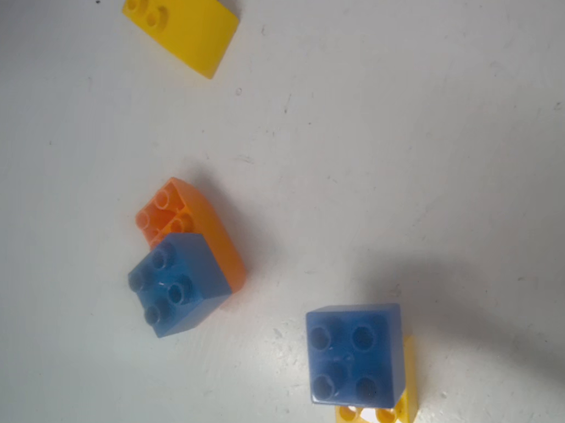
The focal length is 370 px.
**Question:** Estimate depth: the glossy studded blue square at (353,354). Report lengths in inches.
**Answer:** Roughly 4.5 inches from the viewpoint.

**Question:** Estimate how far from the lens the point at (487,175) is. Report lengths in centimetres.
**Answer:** Around 13.4 centimetres.

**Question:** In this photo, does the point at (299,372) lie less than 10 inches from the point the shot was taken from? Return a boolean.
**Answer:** True

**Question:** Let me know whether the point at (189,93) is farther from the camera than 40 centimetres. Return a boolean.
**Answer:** False

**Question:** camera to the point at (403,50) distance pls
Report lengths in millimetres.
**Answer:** Roughly 152 millimetres.

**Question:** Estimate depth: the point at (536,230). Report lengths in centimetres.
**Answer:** It's about 12.5 centimetres away.

